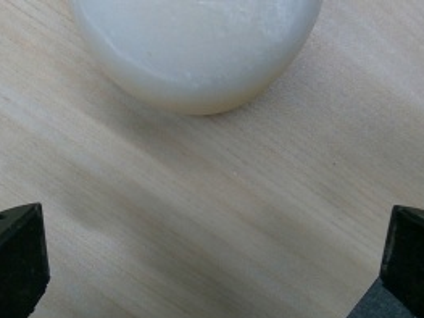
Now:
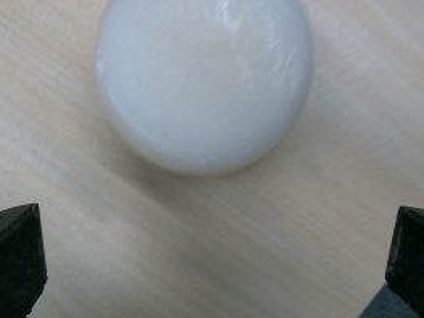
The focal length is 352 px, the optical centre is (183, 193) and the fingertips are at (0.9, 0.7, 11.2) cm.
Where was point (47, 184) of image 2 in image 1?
[23, 135]
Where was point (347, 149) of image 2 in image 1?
[360, 88]
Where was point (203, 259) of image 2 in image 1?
[202, 217]
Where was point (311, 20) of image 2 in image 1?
out of view
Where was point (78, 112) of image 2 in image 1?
[53, 49]
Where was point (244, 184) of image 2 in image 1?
[244, 130]
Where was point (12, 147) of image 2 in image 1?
out of view
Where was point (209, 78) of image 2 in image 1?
out of view
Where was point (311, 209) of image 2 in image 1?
[322, 158]
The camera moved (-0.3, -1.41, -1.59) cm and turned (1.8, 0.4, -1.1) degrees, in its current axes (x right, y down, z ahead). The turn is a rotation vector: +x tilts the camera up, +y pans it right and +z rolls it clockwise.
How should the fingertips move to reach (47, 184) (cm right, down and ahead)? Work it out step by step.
Match in image 1: (23, 135)
Lens distortion: small
Corrected for the turn = (23, 135) rotated by (-1.8, -0.4, 1.1) degrees = (22, 143)
Shift in y = 143 - 184 = -41 px
Pixels from centre = 143 - 193 = -50 px
Depth = (focal length × move down - pixels from centre × move ahead) / shift = (352 × (-1.41) - (-50) × (-1.59)) / (-41) = (-496.32 - 79.5) / (-41) = -575.82 / (-41) = 14.0 cm
Right of the camera = (x - centre x) × depth / focal length = (47 - 183) × 14.0 / 352 = -5.4 cm
Down from the camera = (y - centre y) × depth / focal length = (184 - 193) × 14.0 / 352 = -0.4 cm
Offset = (right, down, depth) - fingertips = (-5.4, -0.4, 14.0) - (0.9, 0.7, 11.2) = (-6.3, -1.1, 2.8) cm
Between the fingers? no
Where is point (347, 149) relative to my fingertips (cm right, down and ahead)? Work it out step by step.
Match in image 1: (360, 88)
Lens distortion: small
Corrected for the turn = (360, 88) rotated by (-1.8, -0.4, 1.1) degrees = (357, 104)
Shift in y = 104 - 149 = -45 px
Pixels from centre = 104 - 193 = -89 px
Depth = (focal length × move down - pixels from centre × move ahead) / shift = (352 × (-1.41) - (-89) × (-1.59)) / (-45) = (-496.32 - 141.51) / (-45) = -637.83 / (-45) = 14.2 cm
Right of the camera = (x - centre x) × depth / focal length = (347 - 183) × 14.2 / 352 = 6.6 cm
Down from the camera = (y - centre y) × depth / focal length = (149 - 193) × 14.2 / 352 = -1.8 cm
Offset = (right, down, depth) - fingertips = (6.6, -1.8, 14.2) - (0.9, 0.7, 11.2) = (5.7, -2.5, 3.0) cm
Between the fingers? no
